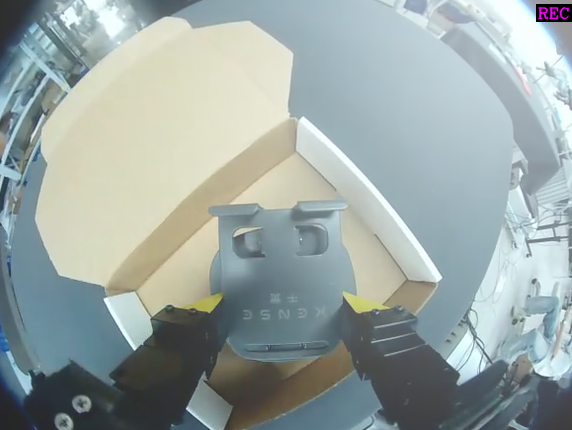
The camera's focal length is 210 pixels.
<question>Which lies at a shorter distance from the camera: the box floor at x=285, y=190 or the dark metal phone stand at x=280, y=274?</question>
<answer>The dark metal phone stand</answer>
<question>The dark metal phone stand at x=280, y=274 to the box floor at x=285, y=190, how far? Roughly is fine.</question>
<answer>8 cm</answer>
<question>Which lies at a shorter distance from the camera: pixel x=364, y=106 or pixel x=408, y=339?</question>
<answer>Pixel x=408, y=339</answer>
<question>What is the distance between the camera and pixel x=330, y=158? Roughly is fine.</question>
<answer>14 cm</answer>
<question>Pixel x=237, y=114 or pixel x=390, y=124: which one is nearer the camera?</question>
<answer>Pixel x=237, y=114</answer>
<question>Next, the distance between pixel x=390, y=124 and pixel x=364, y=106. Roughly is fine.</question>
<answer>3 cm</answer>
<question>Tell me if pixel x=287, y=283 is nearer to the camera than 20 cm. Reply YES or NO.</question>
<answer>YES</answer>
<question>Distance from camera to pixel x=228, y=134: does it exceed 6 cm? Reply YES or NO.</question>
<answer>YES</answer>
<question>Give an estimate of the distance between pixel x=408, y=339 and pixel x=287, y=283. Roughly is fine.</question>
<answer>6 cm</answer>
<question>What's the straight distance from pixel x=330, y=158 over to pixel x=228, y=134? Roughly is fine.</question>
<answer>7 cm</answer>
